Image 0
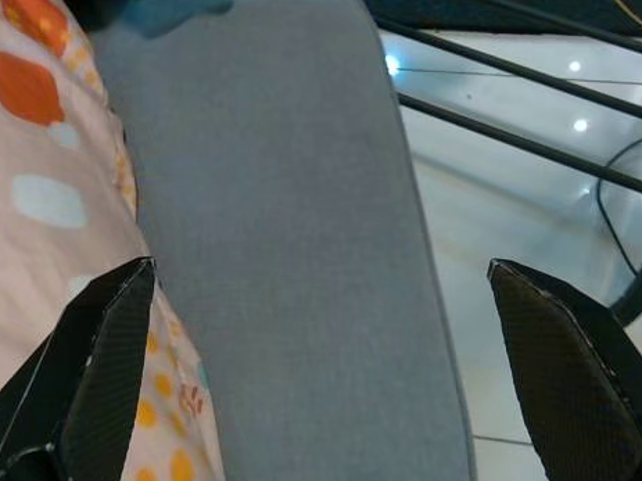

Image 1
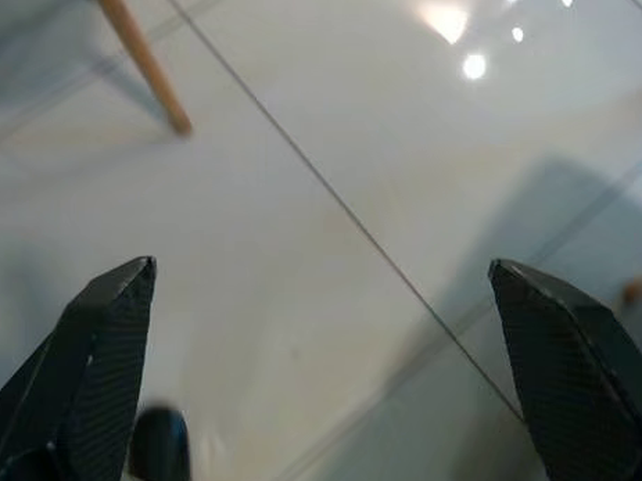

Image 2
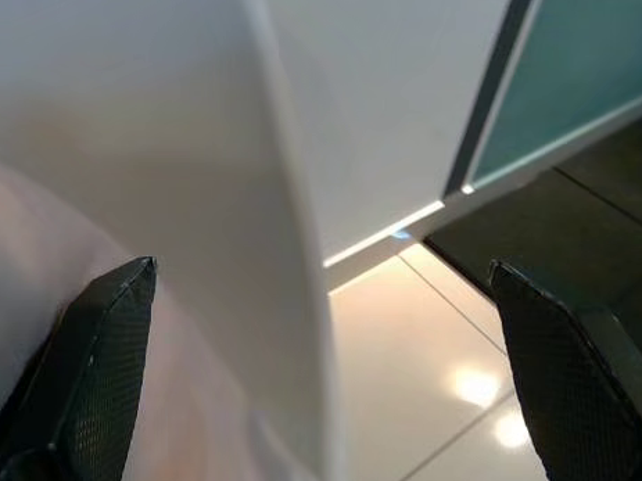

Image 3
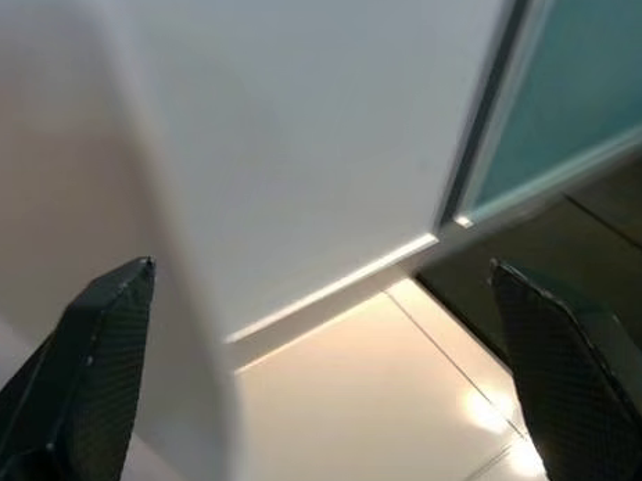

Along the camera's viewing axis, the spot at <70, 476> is 7 cm out.
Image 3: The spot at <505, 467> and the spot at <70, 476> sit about 95 cm from each other.
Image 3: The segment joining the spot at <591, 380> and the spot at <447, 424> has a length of 92 cm.
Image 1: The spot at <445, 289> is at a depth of 77 cm.
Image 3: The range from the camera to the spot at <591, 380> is 8 cm.
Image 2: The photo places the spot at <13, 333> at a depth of 7 cm.
